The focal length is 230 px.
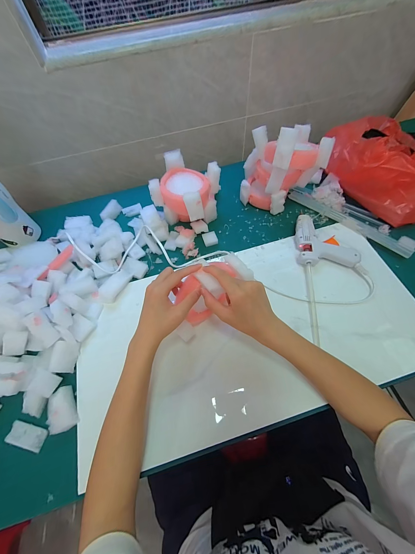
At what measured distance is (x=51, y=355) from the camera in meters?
0.37

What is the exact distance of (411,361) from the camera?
1.169 feet

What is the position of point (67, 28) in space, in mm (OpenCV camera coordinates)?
(-338, -599, 543)

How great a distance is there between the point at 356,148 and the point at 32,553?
1.63 metres

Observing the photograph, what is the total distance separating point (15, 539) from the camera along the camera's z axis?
791mm

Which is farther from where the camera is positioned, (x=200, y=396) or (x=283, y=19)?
(x=283, y=19)

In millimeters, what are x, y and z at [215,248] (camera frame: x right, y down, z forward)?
(16, -61, 487)

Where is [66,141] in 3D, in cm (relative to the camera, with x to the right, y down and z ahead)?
(-36.5, -35.0, 58.4)

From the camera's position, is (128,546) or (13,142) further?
(13,142)

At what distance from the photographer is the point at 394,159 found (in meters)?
0.41

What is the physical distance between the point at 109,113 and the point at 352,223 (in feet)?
2.06

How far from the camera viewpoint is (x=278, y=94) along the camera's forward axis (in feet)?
2.04

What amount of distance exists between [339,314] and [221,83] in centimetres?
61.1

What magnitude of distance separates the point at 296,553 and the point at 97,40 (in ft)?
2.88

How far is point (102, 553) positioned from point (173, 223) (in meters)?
0.50

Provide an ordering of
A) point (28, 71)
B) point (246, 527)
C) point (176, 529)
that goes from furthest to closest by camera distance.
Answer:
point (28, 71) > point (176, 529) > point (246, 527)

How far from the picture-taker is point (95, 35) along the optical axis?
1.587 ft

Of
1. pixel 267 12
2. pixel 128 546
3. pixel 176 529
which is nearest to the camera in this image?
pixel 128 546

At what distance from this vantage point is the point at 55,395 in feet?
1.13

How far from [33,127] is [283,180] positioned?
600mm

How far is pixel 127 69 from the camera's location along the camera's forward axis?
1.625ft

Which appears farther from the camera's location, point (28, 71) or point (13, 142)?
point (13, 142)

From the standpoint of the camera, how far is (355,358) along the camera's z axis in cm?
36.5
